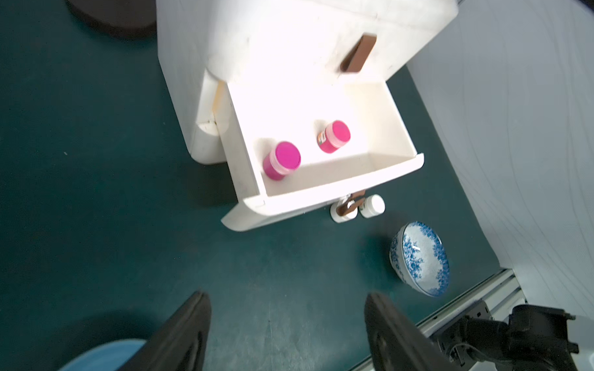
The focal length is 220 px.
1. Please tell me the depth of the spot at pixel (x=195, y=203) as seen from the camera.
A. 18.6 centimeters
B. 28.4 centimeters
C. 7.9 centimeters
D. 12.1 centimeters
B. 28.4 centimeters
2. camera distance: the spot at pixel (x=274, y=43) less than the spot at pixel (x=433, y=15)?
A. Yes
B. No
A. Yes
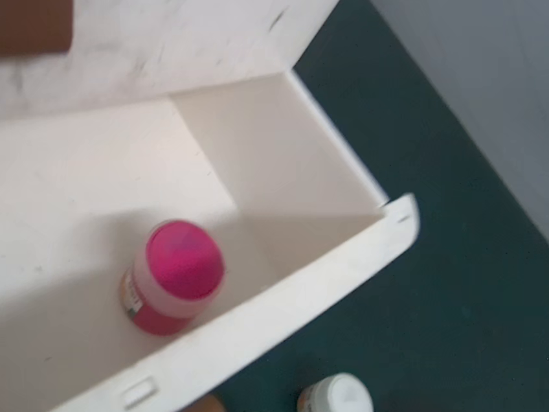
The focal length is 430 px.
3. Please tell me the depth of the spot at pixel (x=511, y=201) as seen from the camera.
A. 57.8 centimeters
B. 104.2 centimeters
A. 57.8 centimeters
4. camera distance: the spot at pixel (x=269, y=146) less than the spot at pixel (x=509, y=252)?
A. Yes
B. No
A. Yes
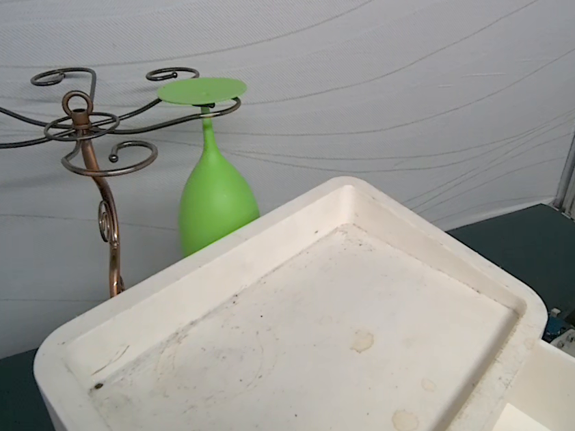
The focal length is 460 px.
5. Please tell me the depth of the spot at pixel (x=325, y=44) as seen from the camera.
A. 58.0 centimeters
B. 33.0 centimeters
A. 58.0 centimeters
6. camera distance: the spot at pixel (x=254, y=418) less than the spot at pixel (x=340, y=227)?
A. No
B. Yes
B. Yes
